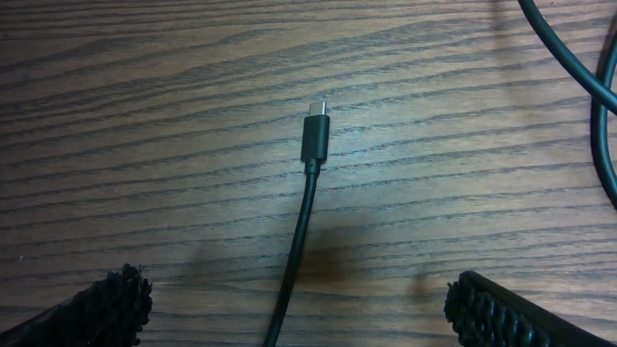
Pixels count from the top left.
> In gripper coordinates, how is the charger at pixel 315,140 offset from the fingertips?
0.4 centimeters right; 2.6 centimeters up; 6.0 centimeters forward.
